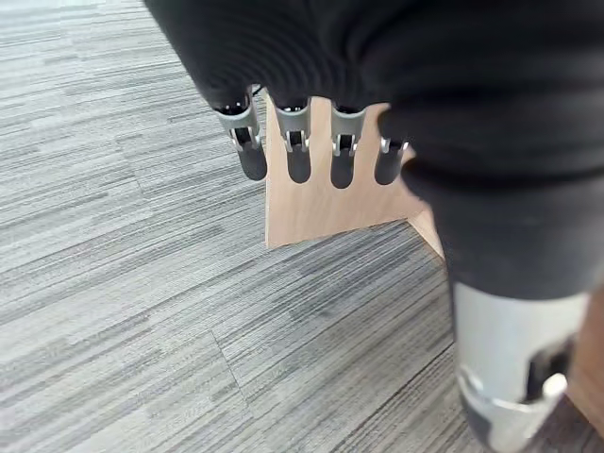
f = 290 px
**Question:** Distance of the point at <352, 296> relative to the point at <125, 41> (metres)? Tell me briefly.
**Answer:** Around 0.931 m, point to point.

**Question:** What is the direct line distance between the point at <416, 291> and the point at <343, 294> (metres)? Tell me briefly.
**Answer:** Estimated: 0.147 m.

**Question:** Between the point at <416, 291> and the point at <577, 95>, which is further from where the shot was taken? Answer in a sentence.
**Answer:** The point at <416, 291> is the farther one.

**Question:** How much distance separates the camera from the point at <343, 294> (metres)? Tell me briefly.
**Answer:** Looks like 0.524 m.

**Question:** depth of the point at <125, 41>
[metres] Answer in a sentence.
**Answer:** I'd say 0.819 m.

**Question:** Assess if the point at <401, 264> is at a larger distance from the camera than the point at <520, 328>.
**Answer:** Yes

